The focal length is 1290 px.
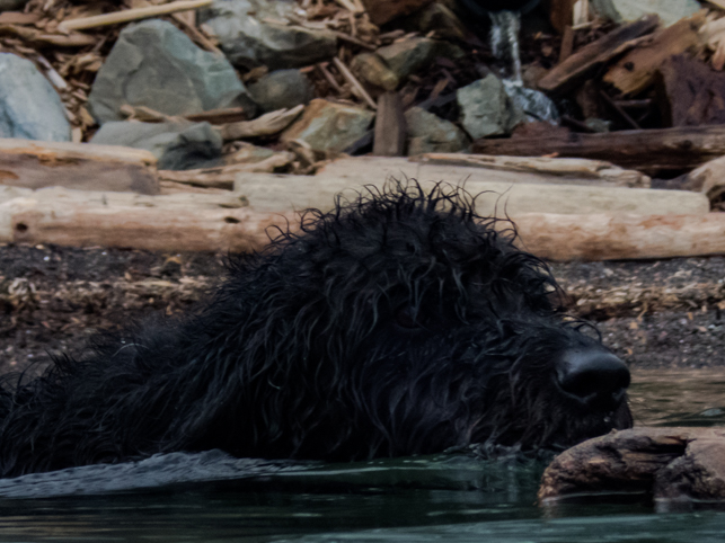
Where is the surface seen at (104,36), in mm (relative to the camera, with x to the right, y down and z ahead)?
(-4241, -3859, 21849)

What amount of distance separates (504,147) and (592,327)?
44.3ft

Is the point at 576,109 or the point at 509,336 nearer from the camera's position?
the point at 509,336

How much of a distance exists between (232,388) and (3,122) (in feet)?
54.1

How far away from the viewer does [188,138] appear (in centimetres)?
1922

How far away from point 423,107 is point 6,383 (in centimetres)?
1504

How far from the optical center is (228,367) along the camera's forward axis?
14.3 ft

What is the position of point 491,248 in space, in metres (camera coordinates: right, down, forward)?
(0.47, -0.08, 4.74)

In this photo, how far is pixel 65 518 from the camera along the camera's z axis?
3.54m

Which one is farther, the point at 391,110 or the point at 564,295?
the point at 391,110

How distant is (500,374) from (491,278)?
54cm

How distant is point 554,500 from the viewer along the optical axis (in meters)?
3.35

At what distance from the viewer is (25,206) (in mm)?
14001

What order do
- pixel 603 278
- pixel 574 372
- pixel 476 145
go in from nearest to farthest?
pixel 574 372, pixel 603 278, pixel 476 145

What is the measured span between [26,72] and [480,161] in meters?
7.57

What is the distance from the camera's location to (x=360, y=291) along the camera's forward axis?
4464mm

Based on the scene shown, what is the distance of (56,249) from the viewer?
13.6 meters

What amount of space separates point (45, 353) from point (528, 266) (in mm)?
6670

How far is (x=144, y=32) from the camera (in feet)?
69.2

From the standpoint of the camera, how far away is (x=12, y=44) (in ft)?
68.9

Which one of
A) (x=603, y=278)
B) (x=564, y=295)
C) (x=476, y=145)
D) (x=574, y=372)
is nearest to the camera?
(x=574, y=372)

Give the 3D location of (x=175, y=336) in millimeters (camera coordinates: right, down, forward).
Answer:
(-687, 240, 4797)
